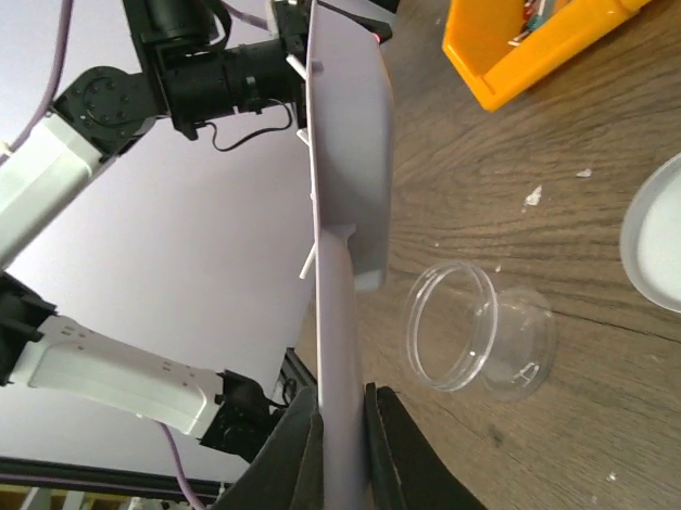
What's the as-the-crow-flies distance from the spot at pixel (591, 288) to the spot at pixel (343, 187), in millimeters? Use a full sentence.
The distance separating the spot at pixel (591, 288) and the spot at pixel (343, 187) is roughly 198 mm.

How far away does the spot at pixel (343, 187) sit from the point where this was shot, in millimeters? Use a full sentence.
The depth at the spot at pixel (343, 187) is 118 mm.

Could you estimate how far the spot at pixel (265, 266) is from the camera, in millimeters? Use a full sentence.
The range from the camera to the spot at pixel (265, 266) is 808 mm.

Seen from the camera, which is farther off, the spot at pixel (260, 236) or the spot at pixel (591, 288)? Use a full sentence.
From the camera's viewpoint, the farther of the spot at pixel (260, 236) and the spot at pixel (591, 288) is the spot at pixel (260, 236).

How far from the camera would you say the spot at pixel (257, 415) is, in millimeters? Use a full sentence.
Looking through the camera, the spot at pixel (257, 415) is about 479 mm away.

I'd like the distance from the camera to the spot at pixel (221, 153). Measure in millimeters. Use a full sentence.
From where the picture was taken, the spot at pixel (221, 153) is about 775 mm away.

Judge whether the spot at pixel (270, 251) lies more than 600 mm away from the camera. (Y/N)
Y.

